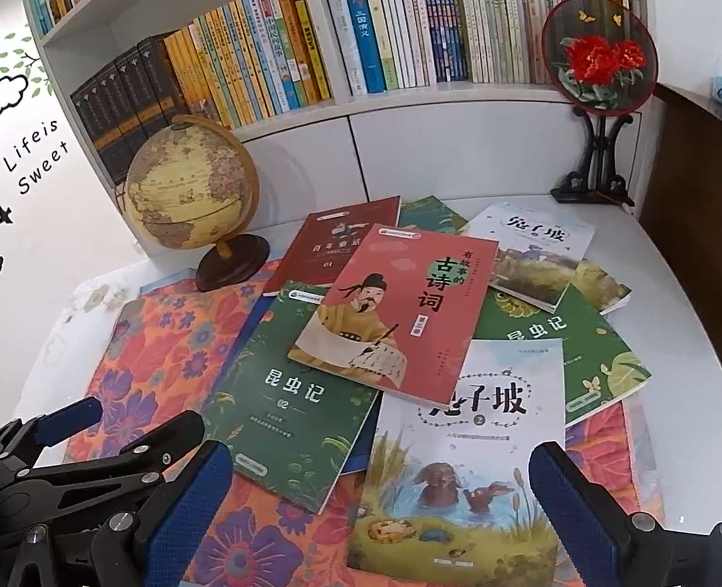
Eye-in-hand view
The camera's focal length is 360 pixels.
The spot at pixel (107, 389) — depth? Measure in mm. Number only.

430

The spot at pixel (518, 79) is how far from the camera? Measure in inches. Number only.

17.9

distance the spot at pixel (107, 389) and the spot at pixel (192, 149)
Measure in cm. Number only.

36.7

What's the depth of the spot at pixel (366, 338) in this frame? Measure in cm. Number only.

34.9

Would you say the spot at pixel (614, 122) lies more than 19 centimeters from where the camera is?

Yes

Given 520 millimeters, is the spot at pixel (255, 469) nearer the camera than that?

Yes

